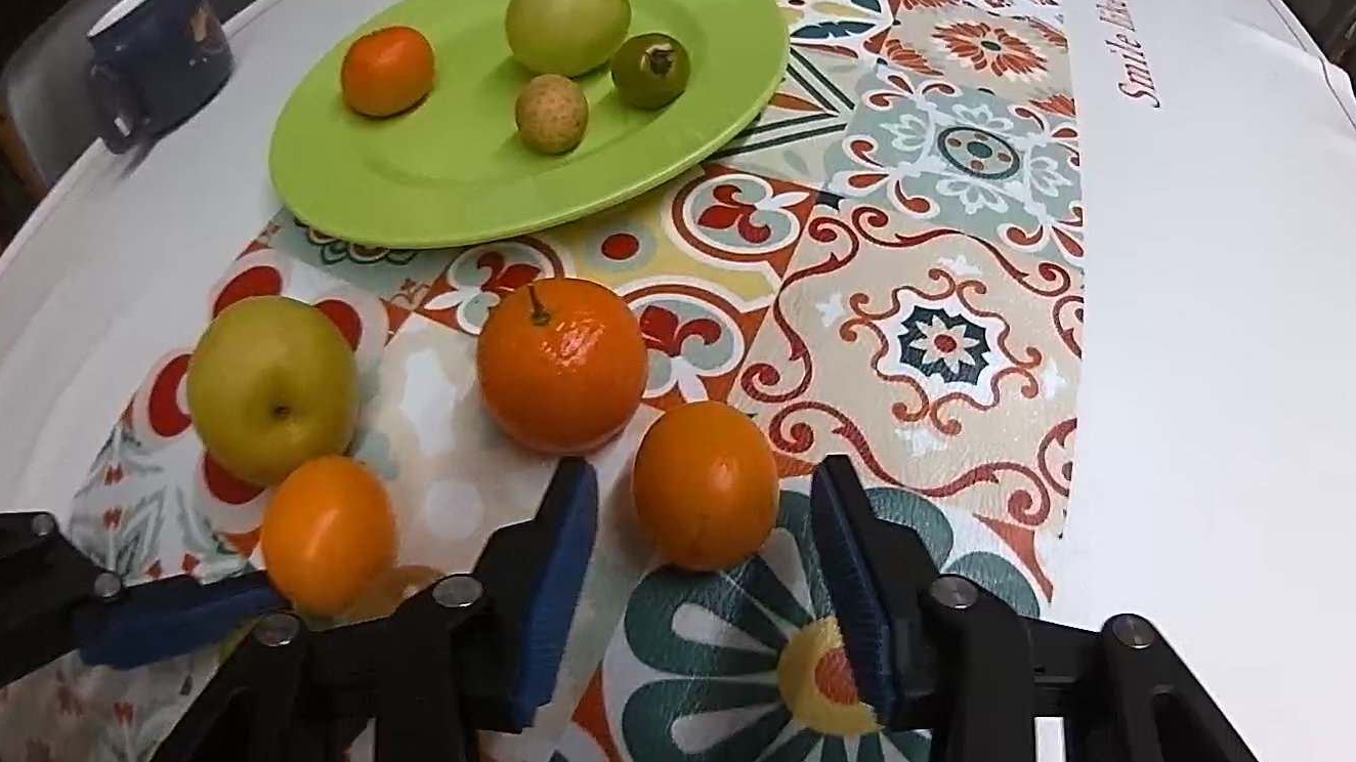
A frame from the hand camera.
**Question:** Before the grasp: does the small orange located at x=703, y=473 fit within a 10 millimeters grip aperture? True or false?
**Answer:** False

